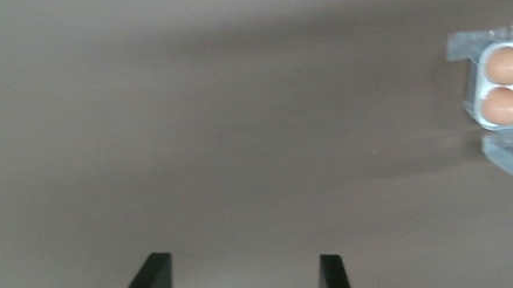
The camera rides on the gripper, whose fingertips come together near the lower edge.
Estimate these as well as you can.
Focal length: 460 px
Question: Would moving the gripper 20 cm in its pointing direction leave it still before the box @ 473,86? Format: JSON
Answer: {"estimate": true}

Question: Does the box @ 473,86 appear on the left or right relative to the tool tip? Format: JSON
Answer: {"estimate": "right"}

